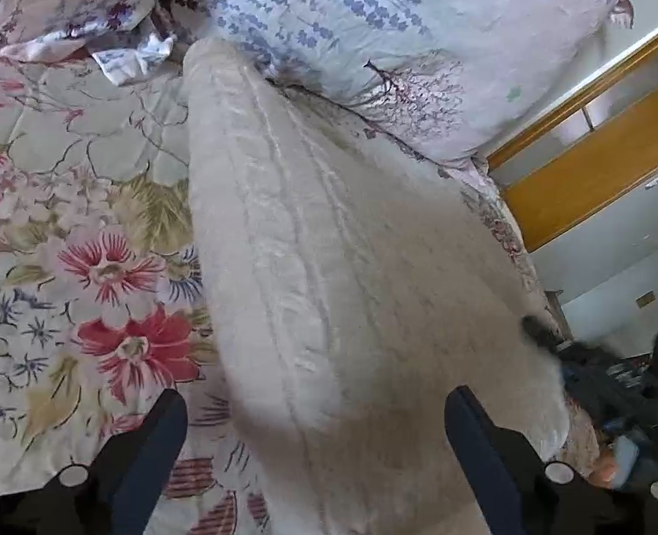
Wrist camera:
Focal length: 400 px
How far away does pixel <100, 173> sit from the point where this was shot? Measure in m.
0.143 m.
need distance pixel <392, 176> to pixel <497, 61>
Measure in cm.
15.2 cm.
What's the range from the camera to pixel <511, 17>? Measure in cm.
27.2 cm.
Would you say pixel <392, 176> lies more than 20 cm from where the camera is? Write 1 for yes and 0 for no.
1
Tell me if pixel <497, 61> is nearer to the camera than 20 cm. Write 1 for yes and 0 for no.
0
